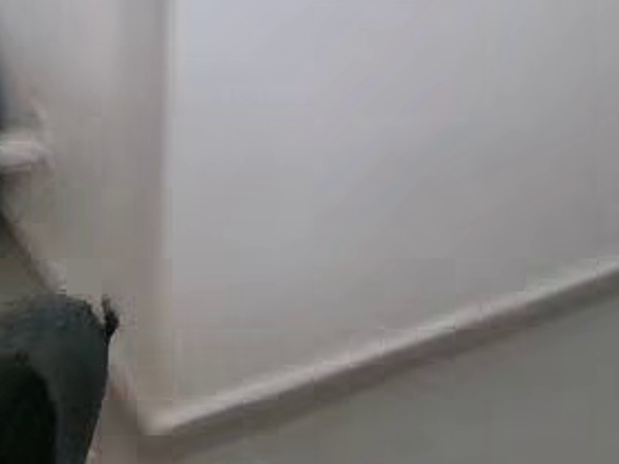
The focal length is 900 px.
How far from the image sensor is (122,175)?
1.08 metres

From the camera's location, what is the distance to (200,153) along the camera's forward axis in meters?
0.97

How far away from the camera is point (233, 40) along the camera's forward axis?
0.92 m

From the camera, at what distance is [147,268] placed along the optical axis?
107.9 cm

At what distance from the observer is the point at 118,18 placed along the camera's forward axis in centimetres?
98.9

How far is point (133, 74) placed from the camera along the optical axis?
98.5cm

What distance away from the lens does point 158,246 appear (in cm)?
102.5

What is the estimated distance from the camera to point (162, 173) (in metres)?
0.97
